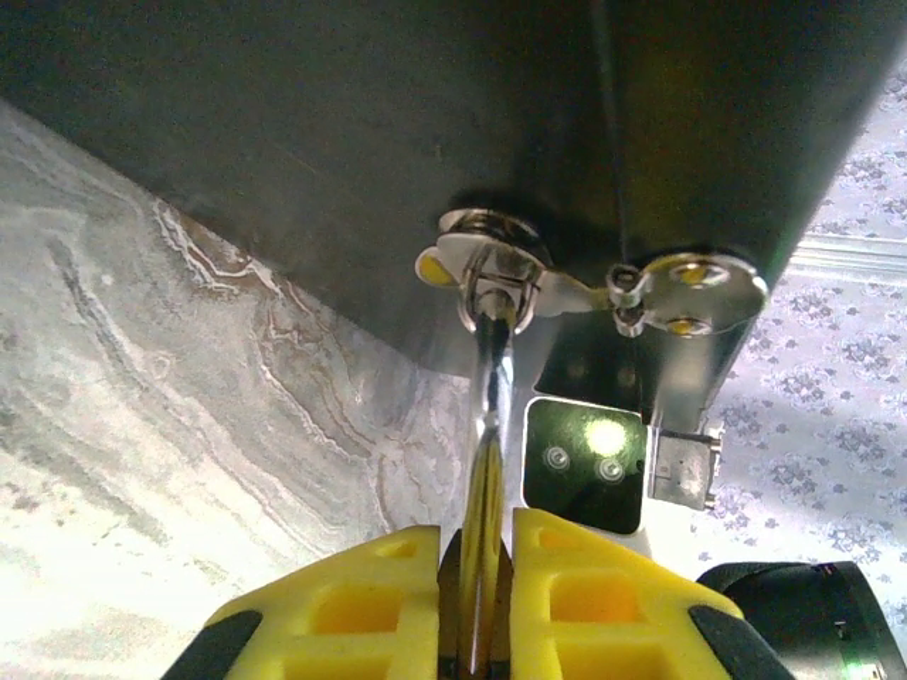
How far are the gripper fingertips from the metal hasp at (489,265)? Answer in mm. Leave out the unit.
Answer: 48
